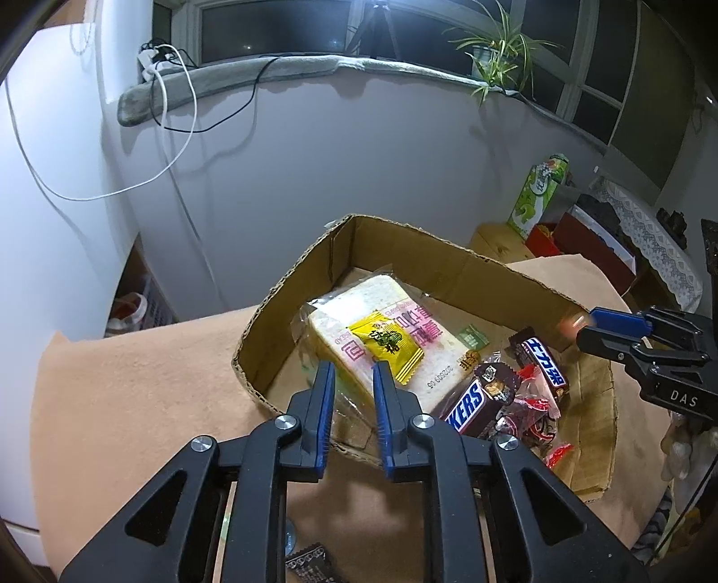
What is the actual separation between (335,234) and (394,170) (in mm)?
468

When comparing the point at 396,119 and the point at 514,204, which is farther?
the point at 514,204

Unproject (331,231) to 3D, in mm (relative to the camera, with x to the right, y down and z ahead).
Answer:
(-18, -51, 207)

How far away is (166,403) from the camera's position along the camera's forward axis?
165 millimetres

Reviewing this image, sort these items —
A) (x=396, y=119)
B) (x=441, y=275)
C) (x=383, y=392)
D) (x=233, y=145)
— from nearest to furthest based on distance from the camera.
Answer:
(x=383, y=392), (x=441, y=275), (x=233, y=145), (x=396, y=119)

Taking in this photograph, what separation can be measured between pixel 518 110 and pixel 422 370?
0.761 m

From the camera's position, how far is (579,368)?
7.33 inches

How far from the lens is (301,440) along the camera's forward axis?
7.3 centimetres

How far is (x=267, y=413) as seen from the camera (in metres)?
0.175

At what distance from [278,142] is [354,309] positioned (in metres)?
0.451

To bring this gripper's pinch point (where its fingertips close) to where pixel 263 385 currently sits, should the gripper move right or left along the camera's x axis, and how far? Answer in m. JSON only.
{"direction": "left", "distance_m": 0.062}

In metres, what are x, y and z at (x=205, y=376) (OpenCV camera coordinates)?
(-0.114, 0.060, 0.185)

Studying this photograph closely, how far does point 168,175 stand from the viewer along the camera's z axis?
1.413 ft

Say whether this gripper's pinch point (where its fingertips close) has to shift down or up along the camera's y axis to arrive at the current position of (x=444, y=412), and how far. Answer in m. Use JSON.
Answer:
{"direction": "down", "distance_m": 0.035}

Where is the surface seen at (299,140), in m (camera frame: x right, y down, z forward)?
(-0.108, -0.314, 0.479)

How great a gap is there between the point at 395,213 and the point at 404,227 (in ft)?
1.659

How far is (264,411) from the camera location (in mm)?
175

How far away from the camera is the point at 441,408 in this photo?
0.151 m

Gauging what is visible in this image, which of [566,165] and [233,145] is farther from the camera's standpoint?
[566,165]

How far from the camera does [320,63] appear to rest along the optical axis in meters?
0.360

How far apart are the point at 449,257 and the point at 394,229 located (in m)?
0.052

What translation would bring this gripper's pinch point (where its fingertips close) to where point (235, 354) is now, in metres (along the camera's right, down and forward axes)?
(-0.063, -0.004, 0.004)

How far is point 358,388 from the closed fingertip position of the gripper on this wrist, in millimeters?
32

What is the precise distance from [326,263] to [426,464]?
6.92 inches

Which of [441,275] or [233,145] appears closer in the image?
[441,275]

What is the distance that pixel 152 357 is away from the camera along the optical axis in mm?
185

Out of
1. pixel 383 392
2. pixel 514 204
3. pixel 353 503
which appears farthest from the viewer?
pixel 514 204
